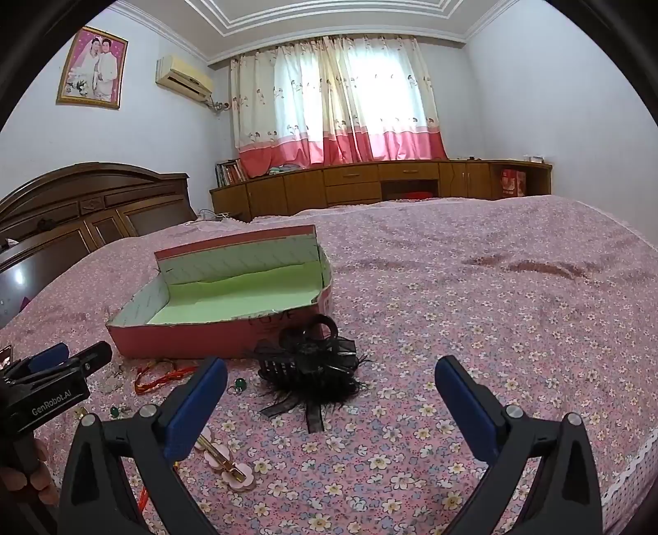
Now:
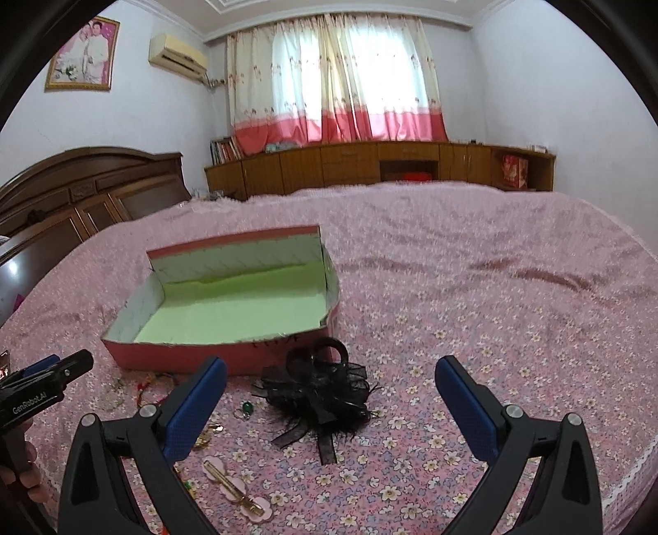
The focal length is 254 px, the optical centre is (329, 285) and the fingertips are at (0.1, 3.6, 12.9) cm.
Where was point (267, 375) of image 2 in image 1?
[260, 347]
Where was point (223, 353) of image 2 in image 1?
[220, 331]
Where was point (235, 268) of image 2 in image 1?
[238, 269]
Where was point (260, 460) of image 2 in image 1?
[248, 429]
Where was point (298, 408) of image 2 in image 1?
[289, 382]
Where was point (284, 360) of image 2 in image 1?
[277, 337]
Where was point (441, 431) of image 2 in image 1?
[431, 400]
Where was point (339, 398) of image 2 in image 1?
[327, 364]
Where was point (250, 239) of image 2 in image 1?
[251, 240]
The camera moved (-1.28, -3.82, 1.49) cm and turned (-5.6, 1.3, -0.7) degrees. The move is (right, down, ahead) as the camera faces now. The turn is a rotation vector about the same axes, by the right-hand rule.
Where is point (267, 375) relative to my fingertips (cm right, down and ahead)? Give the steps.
Match in image 1: (260, 347)
Lens distortion: small
Without the rotation = (260, 347) rotated by (5.6, -1.3, 0.7) degrees = (255, 321)
Disparity in y = 321 - 375 = -54 px
Pixels from centre = 321 - 285 = 36 px
Depth = (focal length * move down - pixels from centre * move ahead) / disparity = (254 * (-3.82) - 36 * 1.49) / (-54) = (-970.28 - 53.64) / (-54) = -1023.92 / (-54) = 19.0 cm
Right of the camera: about -4.9 cm
Down from the camera: about 7.2 cm
Offset = (right, down, depth) - fingertips = (-4.9, 7.2, 19.0) - (0.1, 3.6, 12.9) = (-5.0, 3.6, 6.1) cm
Between the fingers? no
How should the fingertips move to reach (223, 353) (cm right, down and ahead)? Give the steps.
Match in image 1: (220, 331)
Lens distortion: small
Without the rotation = (220, 331) rotated by (5.6, -1.3, 0.7) degrees = (214, 305)
Disparity in y = 305 - 353 = -48 px
Pixels from centre = 305 - 285 = 20 px
Depth = (focal length * move down - pixels from centre * move ahead) / disparity = (254 * (-3.82) - 20 * 1.49) / (-48) = (-970.28 - 29.8) / (-48) = -1000.08 / (-48) = 20.8 cm
Right of the camera: about -9.6 cm
Down from the camera: about 6.1 cm
Offset = (right, down, depth) - fingertips = (-9.6, 6.1, 20.8) - (0.1, 3.6, 12.9) = (-9.7, 2.5, 7.9) cm
Between the fingers? no
